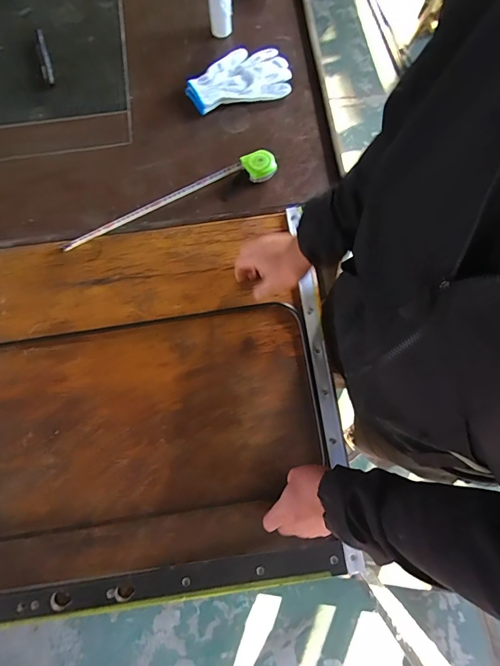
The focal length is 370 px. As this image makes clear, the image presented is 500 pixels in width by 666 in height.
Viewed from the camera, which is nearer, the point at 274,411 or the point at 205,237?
the point at 274,411

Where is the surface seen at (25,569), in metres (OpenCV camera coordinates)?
(-0.361, 0.381, 0.603)

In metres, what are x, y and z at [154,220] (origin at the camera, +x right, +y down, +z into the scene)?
(-0.186, -0.219, 0.730)

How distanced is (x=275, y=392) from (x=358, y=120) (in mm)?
1494

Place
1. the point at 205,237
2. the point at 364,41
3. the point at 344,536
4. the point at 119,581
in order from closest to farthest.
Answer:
the point at 344,536
the point at 119,581
the point at 205,237
the point at 364,41

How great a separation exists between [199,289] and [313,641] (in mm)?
1261

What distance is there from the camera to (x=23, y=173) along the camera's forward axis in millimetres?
747

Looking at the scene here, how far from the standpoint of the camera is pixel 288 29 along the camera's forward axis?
2.710 ft

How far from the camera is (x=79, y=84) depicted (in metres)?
0.80

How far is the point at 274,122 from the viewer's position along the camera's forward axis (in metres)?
0.77

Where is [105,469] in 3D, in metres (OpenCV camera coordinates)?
(-0.248, 0.233, 0.640)

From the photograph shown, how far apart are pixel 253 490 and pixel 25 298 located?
544 millimetres

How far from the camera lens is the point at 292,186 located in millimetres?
737

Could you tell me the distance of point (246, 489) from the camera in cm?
62.6

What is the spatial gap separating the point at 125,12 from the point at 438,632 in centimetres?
196.0

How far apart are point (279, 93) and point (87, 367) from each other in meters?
0.68

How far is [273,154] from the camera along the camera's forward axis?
0.73 m

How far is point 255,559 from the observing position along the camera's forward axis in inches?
23.80

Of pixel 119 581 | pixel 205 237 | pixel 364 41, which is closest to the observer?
pixel 119 581

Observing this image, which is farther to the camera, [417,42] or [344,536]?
[417,42]

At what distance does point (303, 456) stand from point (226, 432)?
0.14 meters

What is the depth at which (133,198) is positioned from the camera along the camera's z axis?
0.73 m
